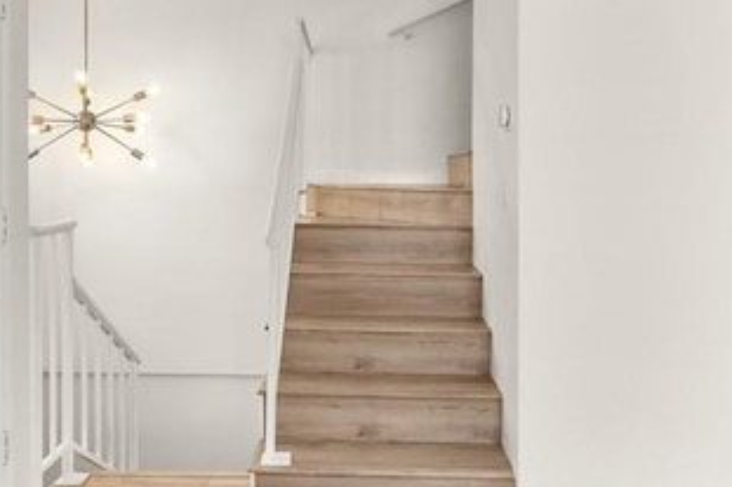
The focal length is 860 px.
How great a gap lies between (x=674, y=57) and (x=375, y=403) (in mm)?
1667

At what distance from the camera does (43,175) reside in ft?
17.7

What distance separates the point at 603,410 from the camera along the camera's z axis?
119 inches

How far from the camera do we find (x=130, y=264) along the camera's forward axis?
5402mm

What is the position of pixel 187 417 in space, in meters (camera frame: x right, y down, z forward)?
(-1.12, 1.09, 5.42)

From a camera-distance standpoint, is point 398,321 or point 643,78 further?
point 398,321

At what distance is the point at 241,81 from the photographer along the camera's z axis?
17.6ft

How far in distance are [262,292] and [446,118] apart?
157 cm

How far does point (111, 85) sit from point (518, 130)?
3197mm

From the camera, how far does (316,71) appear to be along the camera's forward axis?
17.5 feet

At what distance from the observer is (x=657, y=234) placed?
2997 mm

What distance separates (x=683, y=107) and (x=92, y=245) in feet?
12.3

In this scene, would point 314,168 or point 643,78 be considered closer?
point 643,78

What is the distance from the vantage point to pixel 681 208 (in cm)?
299

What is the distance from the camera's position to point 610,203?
3001 millimetres

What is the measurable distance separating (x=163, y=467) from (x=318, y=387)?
2474mm

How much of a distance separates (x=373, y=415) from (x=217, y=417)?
91.0 inches

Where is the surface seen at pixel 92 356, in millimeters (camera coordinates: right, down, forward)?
(-1505, 623, 4762)

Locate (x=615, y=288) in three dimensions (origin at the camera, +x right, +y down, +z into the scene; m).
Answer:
(0.87, 0.16, 3.01)

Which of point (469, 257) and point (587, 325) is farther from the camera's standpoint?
point (469, 257)

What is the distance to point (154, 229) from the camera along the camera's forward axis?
5.40m

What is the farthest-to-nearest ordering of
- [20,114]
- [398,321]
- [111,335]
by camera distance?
[111,335], [398,321], [20,114]

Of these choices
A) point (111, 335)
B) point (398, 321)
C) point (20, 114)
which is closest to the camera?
point (20, 114)
